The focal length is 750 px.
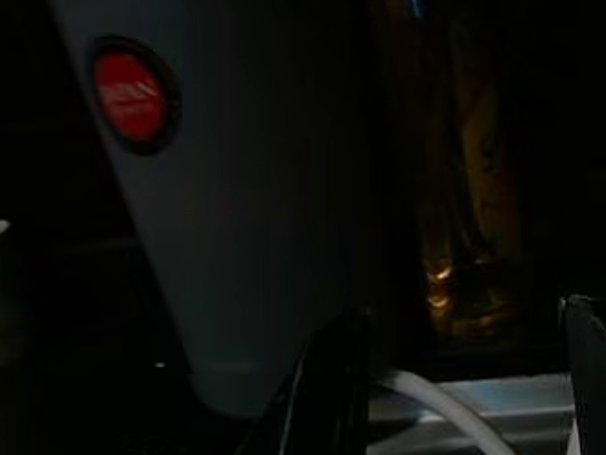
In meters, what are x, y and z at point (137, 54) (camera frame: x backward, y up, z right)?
(-0.310, 0.070, -0.066)

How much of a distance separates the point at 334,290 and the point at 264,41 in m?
0.113

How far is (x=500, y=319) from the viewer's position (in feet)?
1.219

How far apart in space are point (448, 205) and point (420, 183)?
1.7cm

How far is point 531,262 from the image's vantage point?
38.2 cm

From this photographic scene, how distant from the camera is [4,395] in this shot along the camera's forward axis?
458mm

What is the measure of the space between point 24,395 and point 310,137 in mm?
247

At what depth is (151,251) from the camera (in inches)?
14.32

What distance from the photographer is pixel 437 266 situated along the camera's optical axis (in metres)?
0.370

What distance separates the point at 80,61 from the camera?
328 millimetres

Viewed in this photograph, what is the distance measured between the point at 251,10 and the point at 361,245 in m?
0.114

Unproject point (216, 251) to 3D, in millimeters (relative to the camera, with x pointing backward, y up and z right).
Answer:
(-335, -10, -37)

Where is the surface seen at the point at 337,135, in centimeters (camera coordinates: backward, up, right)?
(-32.6, 4.1, 1.6)

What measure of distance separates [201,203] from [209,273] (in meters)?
0.034

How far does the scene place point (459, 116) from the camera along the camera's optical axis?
34.3 centimetres

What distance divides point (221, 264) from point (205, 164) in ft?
0.150

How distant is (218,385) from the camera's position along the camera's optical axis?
36.6cm

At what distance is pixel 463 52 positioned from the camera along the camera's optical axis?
0.338m
